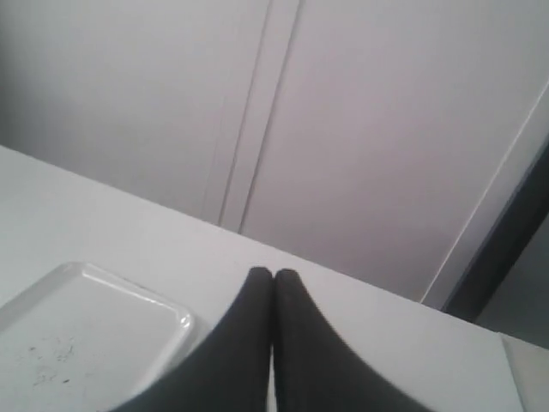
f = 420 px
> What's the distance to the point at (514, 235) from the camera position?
About 1007 millimeters from the camera.
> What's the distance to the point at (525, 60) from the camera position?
About 913 millimeters from the camera.
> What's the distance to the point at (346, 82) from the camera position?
About 1022 millimeters from the camera.
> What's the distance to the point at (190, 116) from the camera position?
About 1162 millimeters from the camera.
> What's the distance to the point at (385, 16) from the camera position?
About 947 millimeters from the camera.
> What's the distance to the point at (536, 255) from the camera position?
About 971 millimeters from the camera.
